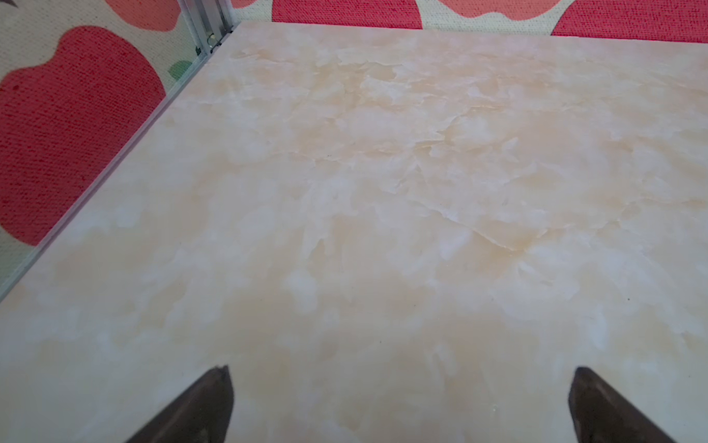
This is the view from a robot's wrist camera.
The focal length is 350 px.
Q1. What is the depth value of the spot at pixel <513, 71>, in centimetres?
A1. Maybe 29.9 cm.

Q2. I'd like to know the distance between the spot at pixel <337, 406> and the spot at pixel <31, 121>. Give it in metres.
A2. They're about 0.288 m apart.

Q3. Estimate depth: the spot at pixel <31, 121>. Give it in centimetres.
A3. About 27.6 cm from the camera.

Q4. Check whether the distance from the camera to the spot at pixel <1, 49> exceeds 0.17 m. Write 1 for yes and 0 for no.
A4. 1

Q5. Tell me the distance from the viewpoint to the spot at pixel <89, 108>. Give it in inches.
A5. It's 12.5 in away.

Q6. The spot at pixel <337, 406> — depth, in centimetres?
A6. I'd say 16.4 cm.

